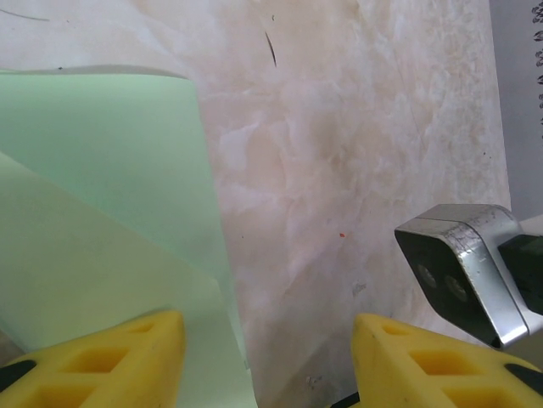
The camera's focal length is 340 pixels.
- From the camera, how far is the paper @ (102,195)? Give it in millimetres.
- Roughly 86 millimetres.
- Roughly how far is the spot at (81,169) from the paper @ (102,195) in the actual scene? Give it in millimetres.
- Somewhere around 8 millimetres.
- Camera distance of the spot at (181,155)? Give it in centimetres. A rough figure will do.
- Somewhere near 10 centimetres.
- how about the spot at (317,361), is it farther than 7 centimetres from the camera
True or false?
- True.
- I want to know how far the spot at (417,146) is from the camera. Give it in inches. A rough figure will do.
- Roughly 9 inches.
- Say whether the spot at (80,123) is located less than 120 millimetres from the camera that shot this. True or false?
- True.
